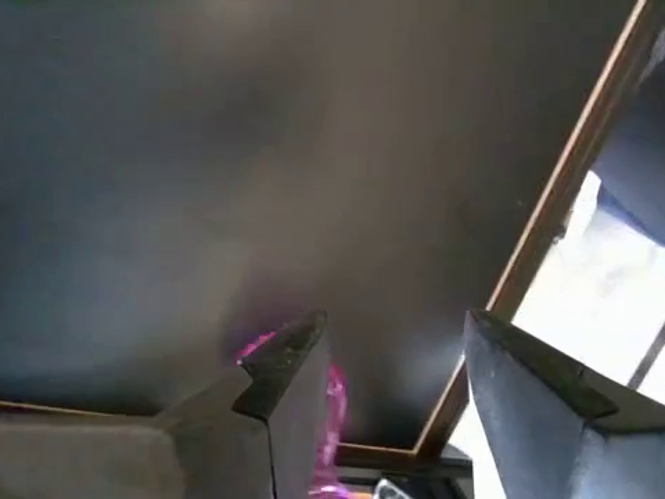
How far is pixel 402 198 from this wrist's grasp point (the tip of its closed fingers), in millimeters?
147

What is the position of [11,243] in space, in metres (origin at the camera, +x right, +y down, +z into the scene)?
(-0.142, -0.003, 0.207)

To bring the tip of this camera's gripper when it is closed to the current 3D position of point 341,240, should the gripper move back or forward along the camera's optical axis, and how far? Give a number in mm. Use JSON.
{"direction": "forward", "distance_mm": 138}

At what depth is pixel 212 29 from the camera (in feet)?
0.646

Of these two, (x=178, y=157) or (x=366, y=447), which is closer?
(x=178, y=157)

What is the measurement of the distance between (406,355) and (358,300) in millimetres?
55

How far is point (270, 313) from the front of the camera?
25.1cm

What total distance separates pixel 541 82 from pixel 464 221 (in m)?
0.087

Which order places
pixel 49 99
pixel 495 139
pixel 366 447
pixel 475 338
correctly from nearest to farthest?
pixel 475 338, pixel 49 99, pixel 495 139, pixel 366 447

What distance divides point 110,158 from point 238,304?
0.093 m

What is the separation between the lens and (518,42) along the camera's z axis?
231 mm

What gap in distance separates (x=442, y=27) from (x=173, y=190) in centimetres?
15.3

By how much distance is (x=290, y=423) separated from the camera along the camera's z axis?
0.065 meters

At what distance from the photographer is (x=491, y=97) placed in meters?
0.238

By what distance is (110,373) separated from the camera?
240 mm

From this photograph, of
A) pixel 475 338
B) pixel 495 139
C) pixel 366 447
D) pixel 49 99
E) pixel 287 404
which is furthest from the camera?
pixel 366 447

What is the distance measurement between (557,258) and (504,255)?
43mm

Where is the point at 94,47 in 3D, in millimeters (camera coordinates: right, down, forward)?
(-97, -83, 190)

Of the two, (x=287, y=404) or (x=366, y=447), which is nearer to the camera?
(x=287, y=404)

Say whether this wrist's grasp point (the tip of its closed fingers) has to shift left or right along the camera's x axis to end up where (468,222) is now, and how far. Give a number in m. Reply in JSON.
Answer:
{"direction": "right", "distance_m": 0.064}

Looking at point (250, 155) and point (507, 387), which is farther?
point (250, 155)

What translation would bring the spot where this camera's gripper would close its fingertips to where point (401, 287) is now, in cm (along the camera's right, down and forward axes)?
(2.4, 0.3, 15.8)

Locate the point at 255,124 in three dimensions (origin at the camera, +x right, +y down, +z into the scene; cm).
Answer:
(-3.6, -5.9, 21.4)

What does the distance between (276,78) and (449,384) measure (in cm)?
22.2

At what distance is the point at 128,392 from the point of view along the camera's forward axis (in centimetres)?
24.6

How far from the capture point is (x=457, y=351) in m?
0.294

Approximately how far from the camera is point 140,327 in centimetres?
23.5
